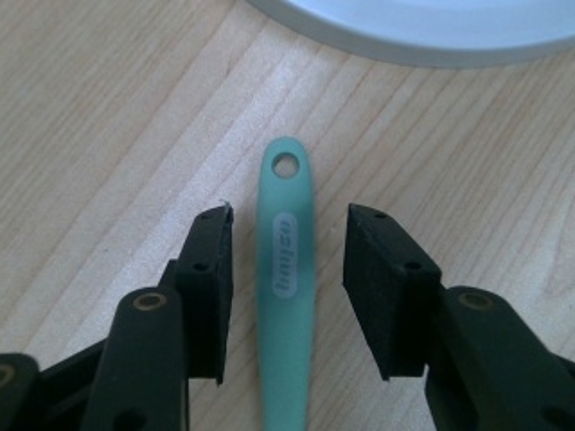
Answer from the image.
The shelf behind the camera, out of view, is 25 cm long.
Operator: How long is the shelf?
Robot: 25 cm
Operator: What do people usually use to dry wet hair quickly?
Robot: A hair dryer
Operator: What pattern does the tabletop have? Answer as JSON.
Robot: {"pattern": "wood grain"}
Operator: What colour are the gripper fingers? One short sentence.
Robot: The gripper fingers are black.
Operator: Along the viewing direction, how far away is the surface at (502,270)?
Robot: 12.7 cm
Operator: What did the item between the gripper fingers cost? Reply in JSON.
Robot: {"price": null, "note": "can't tell from the photo"}
